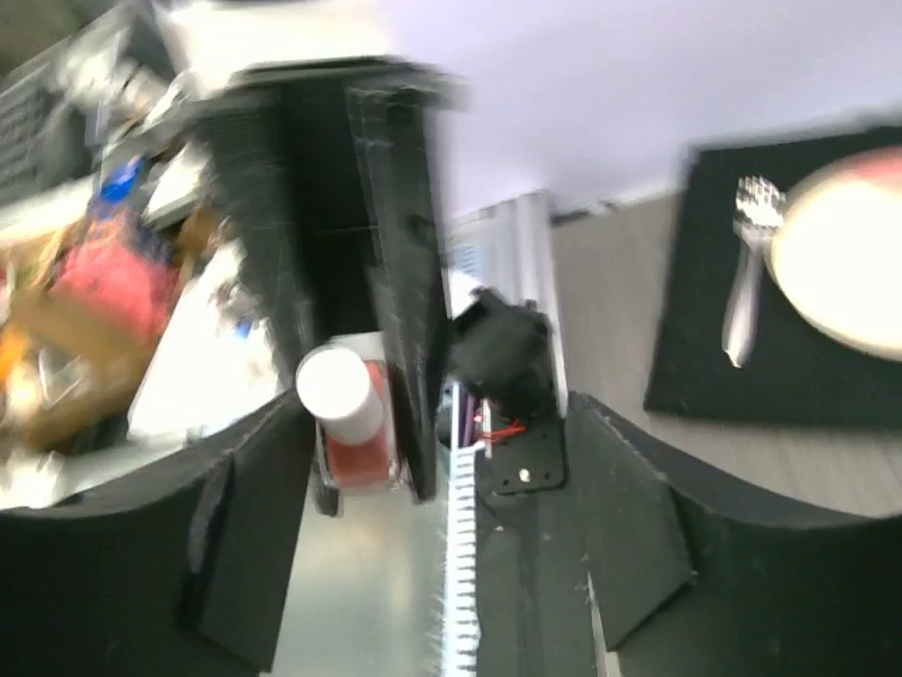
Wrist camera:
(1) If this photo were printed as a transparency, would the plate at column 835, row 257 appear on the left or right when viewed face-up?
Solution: Right
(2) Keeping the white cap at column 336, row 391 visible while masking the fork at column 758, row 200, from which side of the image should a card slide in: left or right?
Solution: Right
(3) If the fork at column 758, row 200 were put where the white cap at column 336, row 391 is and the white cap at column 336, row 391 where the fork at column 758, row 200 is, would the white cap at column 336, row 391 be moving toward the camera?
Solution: No
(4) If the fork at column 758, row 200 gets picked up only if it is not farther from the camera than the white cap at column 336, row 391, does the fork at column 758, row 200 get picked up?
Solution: No
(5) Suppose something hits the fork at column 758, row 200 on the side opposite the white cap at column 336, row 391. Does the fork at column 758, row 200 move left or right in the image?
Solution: Left
